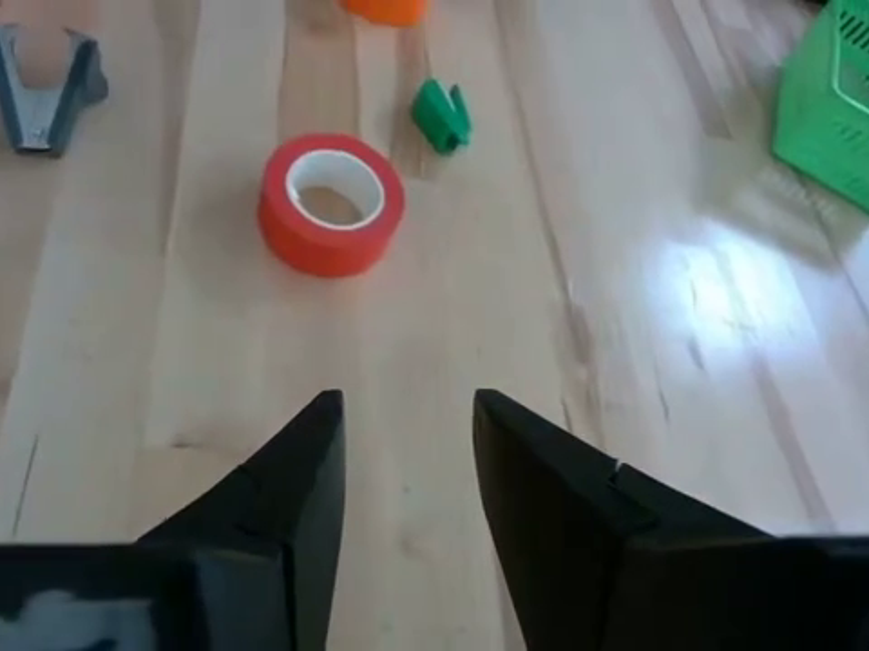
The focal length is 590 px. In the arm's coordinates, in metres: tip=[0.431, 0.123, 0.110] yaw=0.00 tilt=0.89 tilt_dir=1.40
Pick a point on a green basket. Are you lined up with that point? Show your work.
Green basket: at (862, 116)
Spot straight below the gripper: (326, 531)
Error right in the image ≈ 0.310 m
Error up in the image ≈ 0.241 m
Image right, in the arm's axes = (cos(yaw), sin(yaw)) = (cos(0.00), sin(0.00)) = (1.000, 0.000)
Image up, in the arm's axes = (-sin(yaw), cos(yaw)) = (0.000, 1.000)
Move = error right · image right + error up · image up = 0.310 · (1.000, 0.000) + 0.241 · (0.000, 1.000) = (0.310, 0.241) m
Target = tip + move = (0.431, 0.123) + (0.310, 0.241) = (0.741, 0.364) m
Distance to move = √(0.310² + 0.241²) = 0.393 m
Lined up (within 0.02 m)? 0.393 ≥ 0.02, so no
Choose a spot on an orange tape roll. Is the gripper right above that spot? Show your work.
Orange tape roll: at (330, 161)
Spot straight below the gripper: (326, 531)
Error right in the image ≈ -0.008 m
Error up in the image ≈ 0.153 m
Image right, in the arm's axes = (cos(yaw), sin(yaw)) = (cos(0.00), sin(0.00)) = (1.000, 0.000)
Image up, in the arm's axes = (-sin(yaw), cos(yaw)) = (0.000, 1.000)
Move = error right · image right + error up · image up = -0.008 · (1.000, 0.000) + 0.153 · (0.000, 1.000) = (-0.008, 0.153) m
Target = tip + move = (0.431, 0.123) + (-0.008, 0.153) = (0.423, 0.276) m
Distance to move = √((-0.008)² + 0.153²) = 0.153 m
Lined up (within 0.02 m)? 0.153 ≥ 0.02, so no
